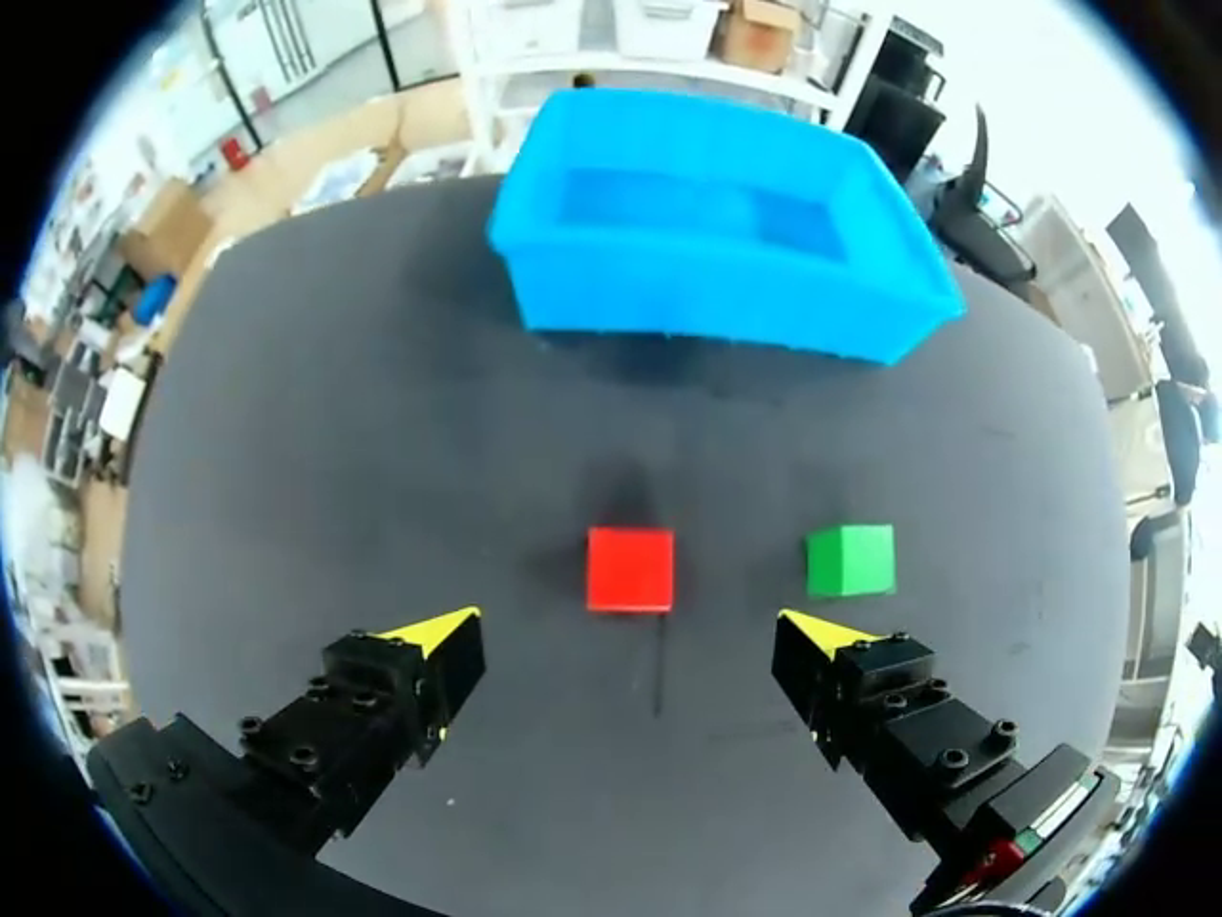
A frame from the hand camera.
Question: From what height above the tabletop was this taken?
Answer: The camera is 0.174 metres above the tabletop.

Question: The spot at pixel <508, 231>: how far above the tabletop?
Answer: The spot at pixel <508, 231> is 0.070 metres above the tabletop.

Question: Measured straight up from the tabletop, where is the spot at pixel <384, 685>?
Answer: The spot at pixel <384, 685> is 0.102 metres above the tabletop.

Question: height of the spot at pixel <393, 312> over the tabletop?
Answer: Relative to the tabletop, the height of the spot at pixel <393, 312> is 0.000 metres.

